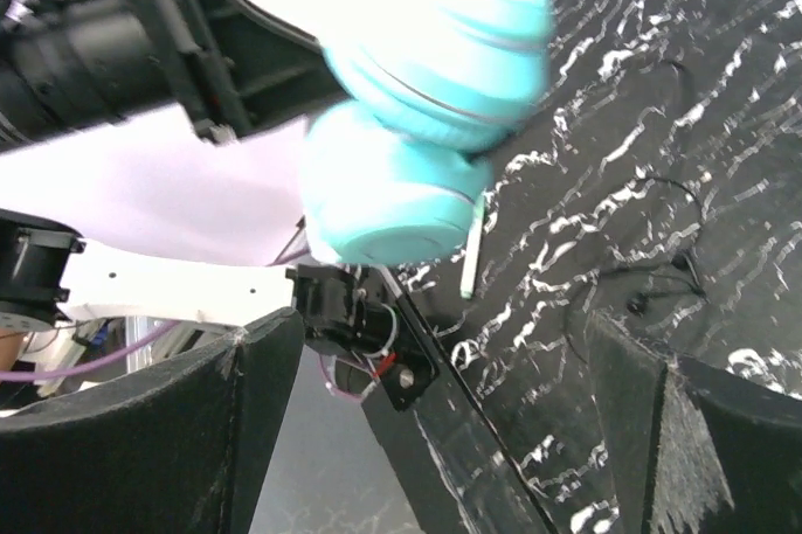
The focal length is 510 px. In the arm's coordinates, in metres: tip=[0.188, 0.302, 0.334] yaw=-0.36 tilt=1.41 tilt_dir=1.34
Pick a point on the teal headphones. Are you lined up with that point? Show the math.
Teal headphones: pixel (440, 73)
Spot straight below the gripper: (717, 440)
Error right in the image ≈ 0.015 m, ignoring height (the point only appears left of the landing spot because of the viewpoint)
Error up in the image ≈ 0.073 m
Image right, in the arm's axes = (cos(yaw), sin(yaw)) = (cos(-0.36), sin(-0.36)) = (0.936, -0.352)
Image up, in the arm's axes = (-sin(yaw), cos(yaw)) = (0.352, 0.936)
Move = error right × image right + error up × image up = 0.015 × (0.936, -0.352) + 0.073 × (0.352, 0.936) = (0.040, 0.063) m
Goal = tip + move = (0.188, 0.302) + (0.040, 0.063) = (0.228, 0.365) m
Length of the move = √(0.040² + 0.063²) = 0.075 m
Lined up (within 0.02 m)? 0.075 ≥ 0.02, so no
